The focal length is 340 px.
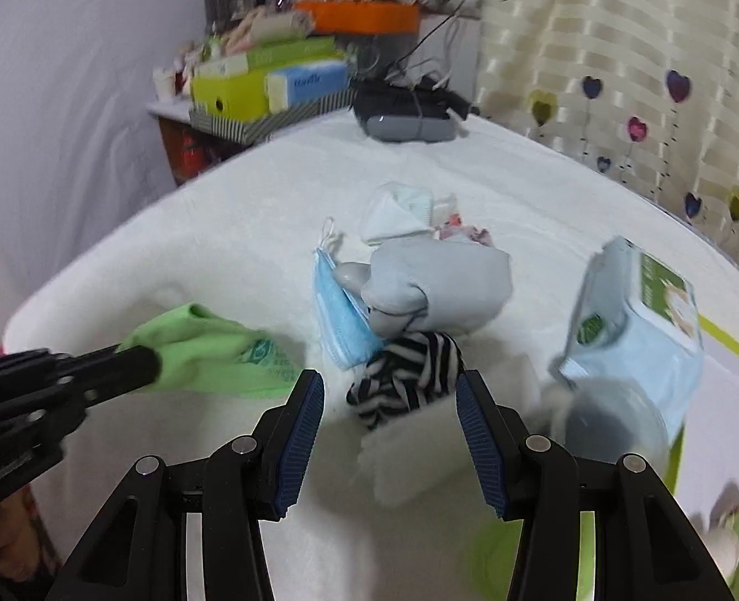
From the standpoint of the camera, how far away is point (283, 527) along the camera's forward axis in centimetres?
14.5

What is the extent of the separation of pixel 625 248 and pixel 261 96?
55.9cm

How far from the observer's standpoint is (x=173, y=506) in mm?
62

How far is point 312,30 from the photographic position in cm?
53.1

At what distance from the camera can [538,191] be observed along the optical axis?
0.355 m

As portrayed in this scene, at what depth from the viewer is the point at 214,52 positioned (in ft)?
2.028

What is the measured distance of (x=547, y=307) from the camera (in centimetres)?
24.2

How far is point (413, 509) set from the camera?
0.153 metres

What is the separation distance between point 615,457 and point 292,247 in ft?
0.894

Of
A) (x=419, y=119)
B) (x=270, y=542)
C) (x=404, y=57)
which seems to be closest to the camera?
(x=270, y=542)

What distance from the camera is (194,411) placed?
18.5cm

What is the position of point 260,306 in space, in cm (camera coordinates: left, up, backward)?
(8.0, -0.5, -24.0)

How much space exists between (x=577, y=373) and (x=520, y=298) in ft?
0.298

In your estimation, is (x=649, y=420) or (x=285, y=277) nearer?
(x=649, y=420)

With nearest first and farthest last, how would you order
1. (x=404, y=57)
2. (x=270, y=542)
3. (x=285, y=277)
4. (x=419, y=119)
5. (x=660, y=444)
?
(x=660, y=444)
(x=270, y=542)
(x=285, y=277)
(x=419, y=119)
(x=404, y=57)

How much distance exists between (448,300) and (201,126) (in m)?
0.588

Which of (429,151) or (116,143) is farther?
(116,143)

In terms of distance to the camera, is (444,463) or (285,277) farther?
(285,277)

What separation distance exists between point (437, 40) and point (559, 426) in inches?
32.97

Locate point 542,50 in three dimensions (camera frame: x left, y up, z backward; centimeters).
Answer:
(-31.1, 46.0, -43.7)

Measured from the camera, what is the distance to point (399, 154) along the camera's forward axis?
0.397 metres

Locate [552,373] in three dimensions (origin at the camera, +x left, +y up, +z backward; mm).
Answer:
(-125, -51, -205)

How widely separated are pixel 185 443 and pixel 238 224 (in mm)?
208
